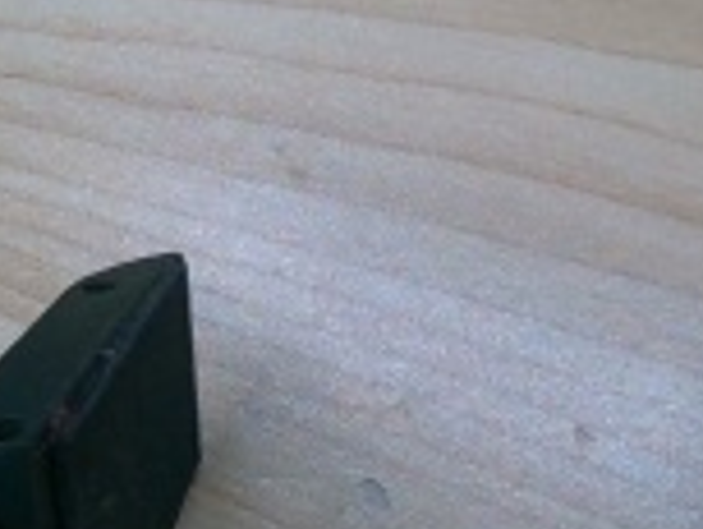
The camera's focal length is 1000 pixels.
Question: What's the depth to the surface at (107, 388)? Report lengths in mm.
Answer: The surface at (107, 388) sits about 72 millimeters away.

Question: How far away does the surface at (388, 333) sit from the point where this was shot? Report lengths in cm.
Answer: About 11.2 centimeters from the camera.

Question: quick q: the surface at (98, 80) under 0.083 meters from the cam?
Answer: No

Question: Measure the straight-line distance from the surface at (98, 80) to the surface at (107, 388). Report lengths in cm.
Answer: It's about 7.1 centimeters.

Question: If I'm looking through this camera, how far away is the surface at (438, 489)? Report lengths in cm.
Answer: About 10.3 centimeters from the camera.

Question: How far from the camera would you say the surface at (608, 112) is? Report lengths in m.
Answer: About 0.125 meters.

